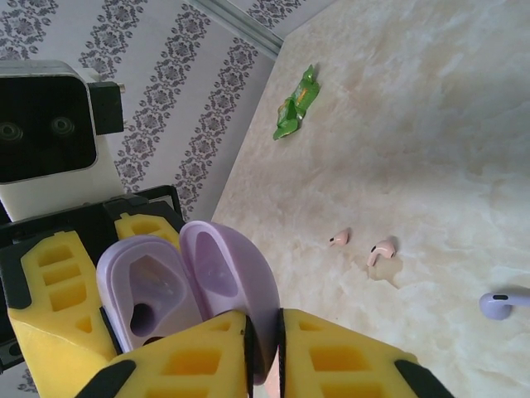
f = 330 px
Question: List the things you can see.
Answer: An open lilac case, two pink earbuds, a lilac earbud, a green wrapper, a yellow and black gripper, and a patterned wall covering.

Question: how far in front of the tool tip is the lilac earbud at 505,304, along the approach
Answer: 8.0 centimetres

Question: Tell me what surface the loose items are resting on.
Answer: They are on a pale, cream-coloured surface with a marbled look.

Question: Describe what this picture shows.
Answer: A yellow and black gripper holds an open lilac earbud case above a pale marbled surface, with a few earbuds and a crumpled green wrapper lying on it.

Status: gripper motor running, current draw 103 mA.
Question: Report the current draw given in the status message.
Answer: 103 mA

